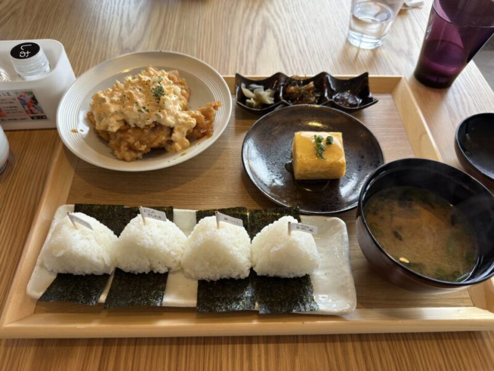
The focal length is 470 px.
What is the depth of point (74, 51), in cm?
69.5
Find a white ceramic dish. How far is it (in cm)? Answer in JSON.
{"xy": [184, 289], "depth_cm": 42.3}
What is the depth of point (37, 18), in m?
0.753
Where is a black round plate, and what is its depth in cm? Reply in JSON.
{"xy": [278, 158], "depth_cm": 52.8}
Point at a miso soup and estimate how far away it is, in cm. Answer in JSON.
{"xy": [423, 232], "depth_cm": 44.4}
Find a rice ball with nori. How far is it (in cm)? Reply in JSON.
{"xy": [80, 248], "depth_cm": 41.1}
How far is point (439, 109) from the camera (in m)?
0.606
